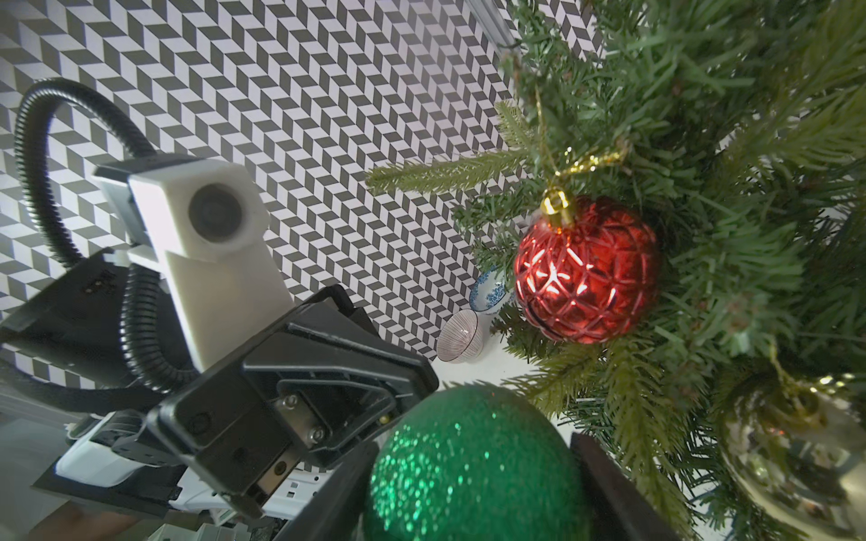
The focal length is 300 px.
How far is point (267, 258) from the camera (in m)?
0.15
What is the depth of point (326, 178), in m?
0.60
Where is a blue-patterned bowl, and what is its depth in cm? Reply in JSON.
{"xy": [488, 294], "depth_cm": 68.8}
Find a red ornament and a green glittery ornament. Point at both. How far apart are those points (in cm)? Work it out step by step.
Red ornament: pixel (584, 265), depth ≈ 10.6 cm
Green glittery ornament: pixel (476, 472), depth ≈ 6.4 cm
Offset in the image plane ≈ 6.0 cm
Depth offset = 10.6 - 6.4 = 4.2 cm
Distance = sqrt(offset in the image plane^2 + depth offset^2) = sqrt(6.0^2 + 4.2^2) = 7.3 cm
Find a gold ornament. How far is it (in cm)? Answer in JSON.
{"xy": [792, 429], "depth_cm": 10.6}
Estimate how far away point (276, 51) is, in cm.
51.5
